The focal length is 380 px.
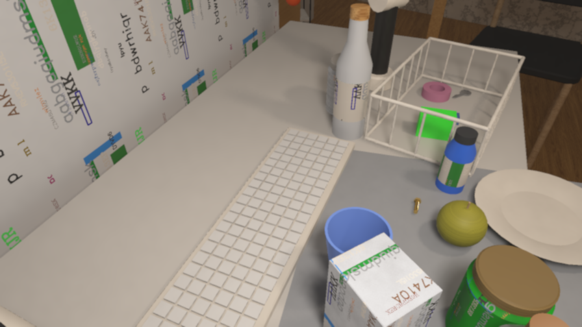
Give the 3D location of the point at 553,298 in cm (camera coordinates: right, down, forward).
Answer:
(22.8, 11.8, 33.4)

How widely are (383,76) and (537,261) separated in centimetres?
55.1

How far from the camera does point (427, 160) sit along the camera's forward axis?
0.66 m

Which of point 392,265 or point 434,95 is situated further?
point 434,95

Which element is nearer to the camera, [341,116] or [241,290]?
[241,290]

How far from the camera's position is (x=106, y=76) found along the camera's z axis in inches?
25.86

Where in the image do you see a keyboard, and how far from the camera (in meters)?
(255,239), 0.511 meters

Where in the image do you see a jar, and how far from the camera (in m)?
(503, 289), 0.342 m

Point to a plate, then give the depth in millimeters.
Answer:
(534, 212), 561 millimeters

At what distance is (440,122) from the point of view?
68.8cm

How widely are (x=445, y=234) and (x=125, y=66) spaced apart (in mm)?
596

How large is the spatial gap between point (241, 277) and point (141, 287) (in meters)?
0.13

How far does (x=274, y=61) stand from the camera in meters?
0.98

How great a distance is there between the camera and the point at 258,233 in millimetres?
518

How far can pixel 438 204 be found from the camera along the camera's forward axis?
0.58 meters

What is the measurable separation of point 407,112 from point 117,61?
1.829ft

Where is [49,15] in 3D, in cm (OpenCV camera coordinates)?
(-33.8, -20.7, 53.8)

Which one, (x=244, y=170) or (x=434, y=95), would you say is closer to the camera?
(x=244, y=170)

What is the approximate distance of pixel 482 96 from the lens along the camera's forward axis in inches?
32.78

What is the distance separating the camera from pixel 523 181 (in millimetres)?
604
